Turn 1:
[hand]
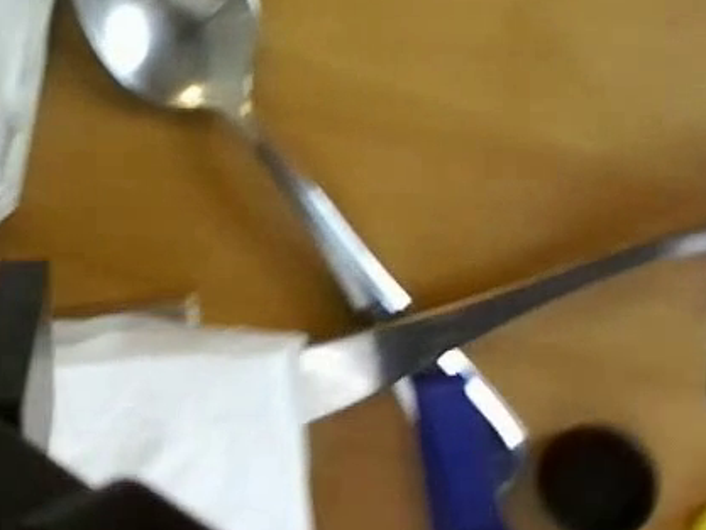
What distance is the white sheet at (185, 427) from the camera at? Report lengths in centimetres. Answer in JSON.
{"answer_cm": 26.2}

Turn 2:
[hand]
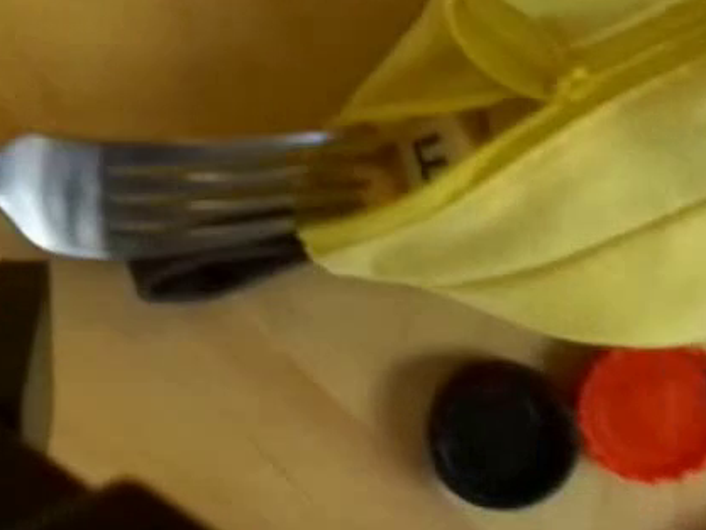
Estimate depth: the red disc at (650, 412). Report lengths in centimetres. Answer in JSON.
{"answer_cm": 27.2}

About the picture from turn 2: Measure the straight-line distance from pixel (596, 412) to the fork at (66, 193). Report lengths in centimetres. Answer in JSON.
{"answer_cm": 11.8}

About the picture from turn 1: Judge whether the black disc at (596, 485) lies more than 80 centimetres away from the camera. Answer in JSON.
{"answer": false}

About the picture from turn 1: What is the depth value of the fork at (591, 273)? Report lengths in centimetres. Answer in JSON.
{"answer_cm": 35.1}

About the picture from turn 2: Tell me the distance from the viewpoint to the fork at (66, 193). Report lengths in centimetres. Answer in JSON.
{"answer_cm": 24.8}

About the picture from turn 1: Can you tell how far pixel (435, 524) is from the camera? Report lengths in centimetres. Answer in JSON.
{"answer_cm": 35.1}

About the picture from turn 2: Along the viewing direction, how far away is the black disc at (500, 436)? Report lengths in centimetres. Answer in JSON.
{"answer_cm": 27.3}

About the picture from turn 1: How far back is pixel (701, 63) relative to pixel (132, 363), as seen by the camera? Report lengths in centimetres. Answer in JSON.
{"answer_cm": 9.8}

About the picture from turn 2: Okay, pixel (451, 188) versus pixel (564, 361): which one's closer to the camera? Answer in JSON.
{"answer": "pixel (451, 188)"}

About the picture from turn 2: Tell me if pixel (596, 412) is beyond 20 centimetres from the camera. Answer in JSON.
{"answer": true}

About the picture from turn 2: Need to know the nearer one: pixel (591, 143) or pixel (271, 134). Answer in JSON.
{"answer": "pixel (591, 143)"}

